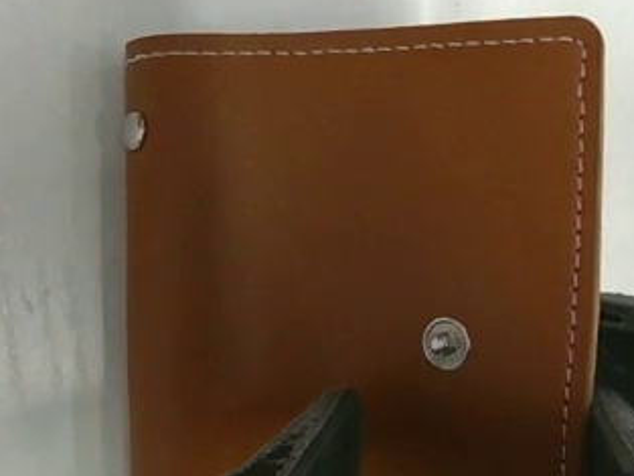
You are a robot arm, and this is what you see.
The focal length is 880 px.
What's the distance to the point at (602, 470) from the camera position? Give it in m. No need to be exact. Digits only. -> 0.11
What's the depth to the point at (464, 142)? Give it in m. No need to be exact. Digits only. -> 0.14
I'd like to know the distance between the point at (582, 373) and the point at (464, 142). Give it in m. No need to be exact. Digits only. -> 0.04
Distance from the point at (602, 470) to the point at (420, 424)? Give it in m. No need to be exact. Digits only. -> 0.03
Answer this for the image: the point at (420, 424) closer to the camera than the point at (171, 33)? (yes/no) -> yes
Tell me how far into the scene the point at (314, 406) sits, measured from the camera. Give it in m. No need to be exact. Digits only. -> 0.14
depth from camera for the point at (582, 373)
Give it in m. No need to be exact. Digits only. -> 0.13
